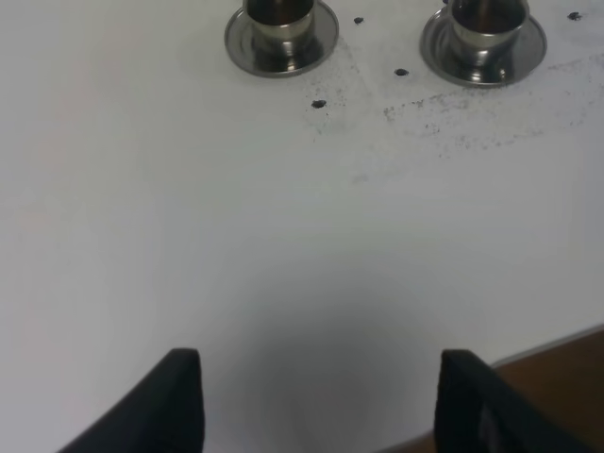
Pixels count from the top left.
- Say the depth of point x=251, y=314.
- Point x=251, y=314 lies at roughly 37.0cm from the camera.
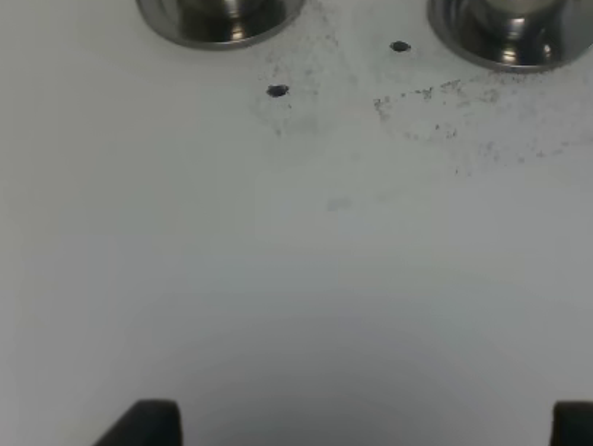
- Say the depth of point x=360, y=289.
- Point x=360, y=289 lies at roughly 37.0cm from the camera.
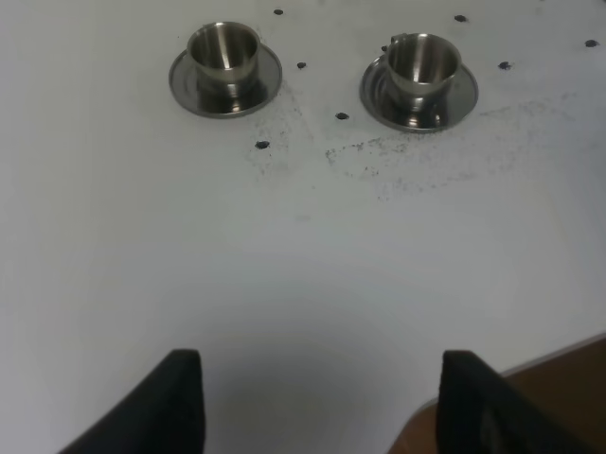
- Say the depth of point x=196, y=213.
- Point x=196, y=213 lies at roughly 39.6cm from the camera.
